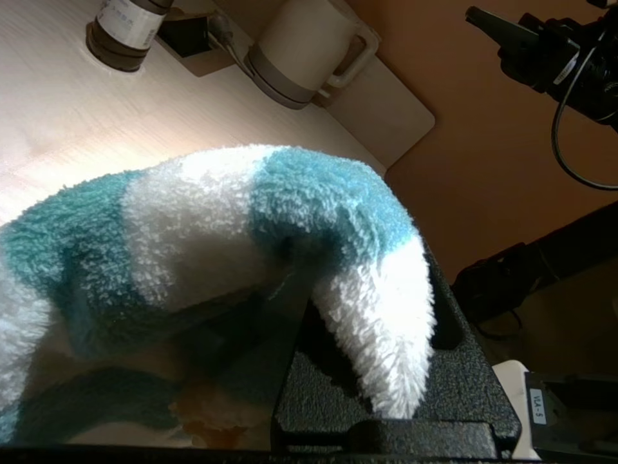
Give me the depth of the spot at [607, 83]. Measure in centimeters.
That's 39.8 centimeters.

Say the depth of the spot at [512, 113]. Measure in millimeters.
Depth: 747 millimeters.

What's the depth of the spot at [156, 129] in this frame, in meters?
Its depth is about 0.512 meters.

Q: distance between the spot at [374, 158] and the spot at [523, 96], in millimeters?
Around 307 millimeters, point to point.

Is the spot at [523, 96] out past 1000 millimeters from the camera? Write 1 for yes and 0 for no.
0

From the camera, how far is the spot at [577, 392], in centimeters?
Around 39.3 centimeters.

